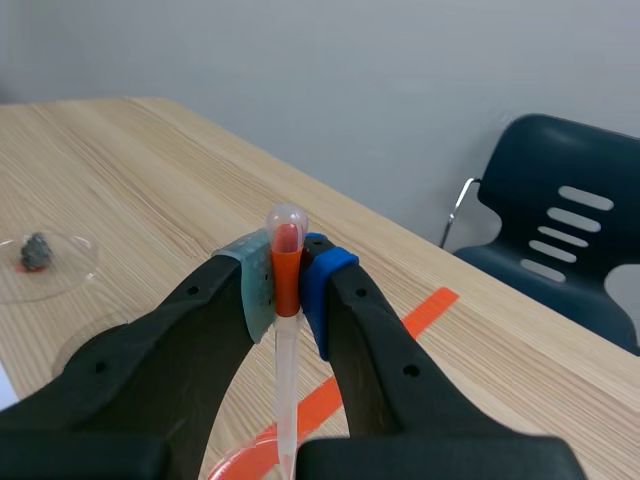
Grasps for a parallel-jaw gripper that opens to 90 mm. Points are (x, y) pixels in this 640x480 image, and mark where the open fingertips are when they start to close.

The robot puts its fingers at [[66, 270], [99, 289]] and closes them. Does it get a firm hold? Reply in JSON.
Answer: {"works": false, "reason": "misses"}

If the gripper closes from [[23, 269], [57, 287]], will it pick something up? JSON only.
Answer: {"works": false, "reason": "finger_hits_object"}

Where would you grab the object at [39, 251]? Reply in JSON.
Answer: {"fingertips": [[16, 246], [68, 267]]}

